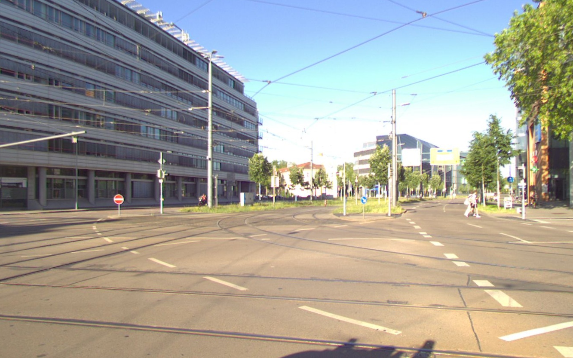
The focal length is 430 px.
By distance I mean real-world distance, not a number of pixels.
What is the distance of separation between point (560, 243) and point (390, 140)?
21.4 meters

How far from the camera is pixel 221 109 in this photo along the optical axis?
8004cm

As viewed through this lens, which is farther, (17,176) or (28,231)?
(17,176)

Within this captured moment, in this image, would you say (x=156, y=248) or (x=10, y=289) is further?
(x=156, y=248)

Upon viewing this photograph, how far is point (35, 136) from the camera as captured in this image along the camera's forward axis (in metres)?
44.7

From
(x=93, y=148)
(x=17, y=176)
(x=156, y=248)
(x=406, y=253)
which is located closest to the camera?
(x=406, y=253)

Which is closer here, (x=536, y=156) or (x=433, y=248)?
(x=433, y=248)

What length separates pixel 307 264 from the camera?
33.7 feet

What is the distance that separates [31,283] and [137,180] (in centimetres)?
5232

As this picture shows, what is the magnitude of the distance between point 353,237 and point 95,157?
40.5 meters

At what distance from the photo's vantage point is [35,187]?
44.3m

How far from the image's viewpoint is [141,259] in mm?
11455

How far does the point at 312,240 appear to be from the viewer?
1602 cm

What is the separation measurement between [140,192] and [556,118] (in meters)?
48.9

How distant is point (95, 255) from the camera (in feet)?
41.0

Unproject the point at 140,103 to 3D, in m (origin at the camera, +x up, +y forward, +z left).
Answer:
(9.55, 57.17, 19.01)

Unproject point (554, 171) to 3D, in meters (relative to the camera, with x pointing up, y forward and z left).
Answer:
(0.86, 49.33, -31.68)

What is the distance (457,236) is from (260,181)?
108ft

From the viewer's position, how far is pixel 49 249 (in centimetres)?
1432

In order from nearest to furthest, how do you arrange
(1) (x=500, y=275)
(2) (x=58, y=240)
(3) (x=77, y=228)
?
(1) (x=500, y=275)
(2) (x=58, y=240)
(3) (x=77, y=228)

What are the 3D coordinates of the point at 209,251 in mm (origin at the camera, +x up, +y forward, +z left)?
(-2149, 13155, 2324)

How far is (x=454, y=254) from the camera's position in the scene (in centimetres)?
1158

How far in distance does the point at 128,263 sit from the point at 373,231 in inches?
501
